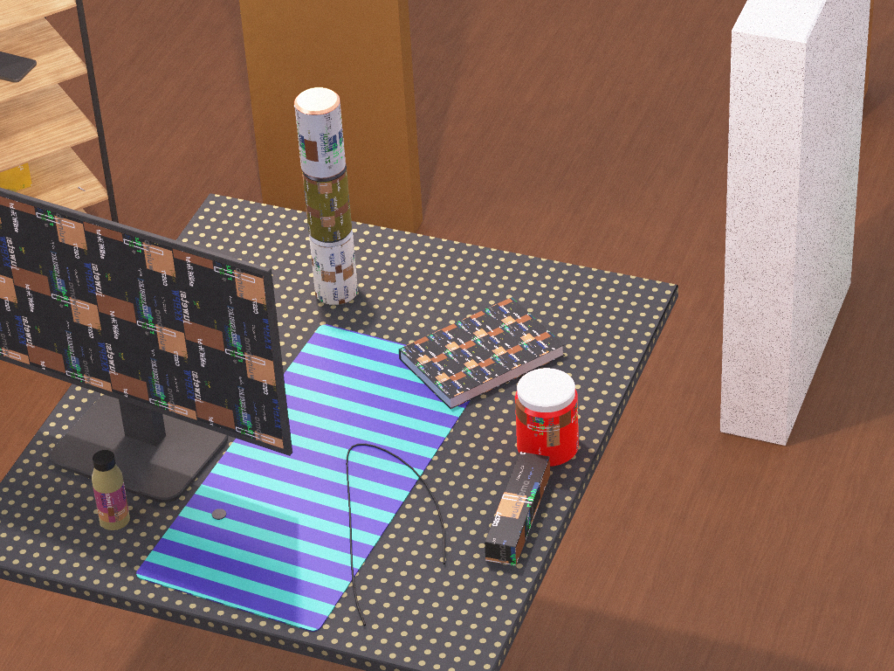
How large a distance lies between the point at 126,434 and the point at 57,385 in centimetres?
137.7

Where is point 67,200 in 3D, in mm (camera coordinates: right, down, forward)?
(-777, -276, 5254)

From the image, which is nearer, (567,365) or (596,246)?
(567,365)

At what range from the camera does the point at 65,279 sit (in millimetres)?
3549

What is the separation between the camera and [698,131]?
18.399ft

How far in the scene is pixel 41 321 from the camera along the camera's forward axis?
363.3 cm

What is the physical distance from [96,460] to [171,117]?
2.324 meters

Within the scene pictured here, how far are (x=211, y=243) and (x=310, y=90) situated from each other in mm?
430

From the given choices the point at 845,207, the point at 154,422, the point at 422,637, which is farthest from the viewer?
the point at 845,207

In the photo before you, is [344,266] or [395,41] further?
[395,41]

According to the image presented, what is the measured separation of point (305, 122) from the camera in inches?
146.35

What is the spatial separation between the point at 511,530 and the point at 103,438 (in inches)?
25.09

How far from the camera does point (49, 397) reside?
5.033 metres

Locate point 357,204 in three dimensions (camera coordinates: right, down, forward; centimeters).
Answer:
(-18.7, -27.3, 537.2)

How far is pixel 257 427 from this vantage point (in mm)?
3545

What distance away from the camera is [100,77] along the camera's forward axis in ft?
19.287

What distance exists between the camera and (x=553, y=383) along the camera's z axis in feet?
11.808
